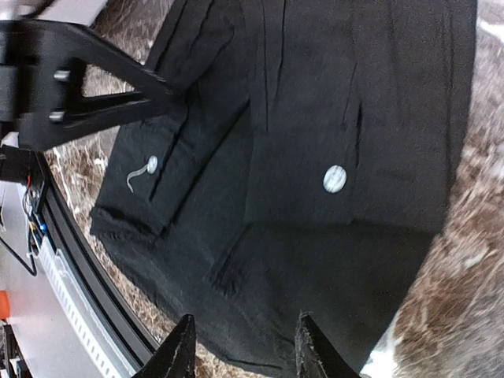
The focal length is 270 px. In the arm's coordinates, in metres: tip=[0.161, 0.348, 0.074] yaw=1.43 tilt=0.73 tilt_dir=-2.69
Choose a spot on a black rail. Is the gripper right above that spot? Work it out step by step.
Black rail: pixel (95, 276)
Spot straight below the gripper: (291, 293)
Gap right in the picture ≈ -0.214 m
Gap up in the picture ≈ -0.015 m (as if seen from straight overhead; perspective puts the point's pixel above the landing spot)
Picture right, in the arm's axes = (cos(yaw), sin(yaw)) = (cos(1.43), sin(1.43)) = (0.140, 0.990)
Picture up, in the arm's axes = (-sin(yaw), cos(yaw)) = (-0.990, 0.140)
Move = gap right * picture right + gap up * picture up = -0.214 * (0.140, 0.990) + (-0.015) * (-0.990, 0.140) = (-0.015, -0.214) m
Goal = tip + move = (0.161, 0.348) + (-0.015, -0.214) = (0.146, 0.134) m
Length of the move = sqrt((-0.015)^2 + (-0.214)^2) = 0.215 m
Lined up (within 0.02 m)? 0.215 >= 0.02, so no
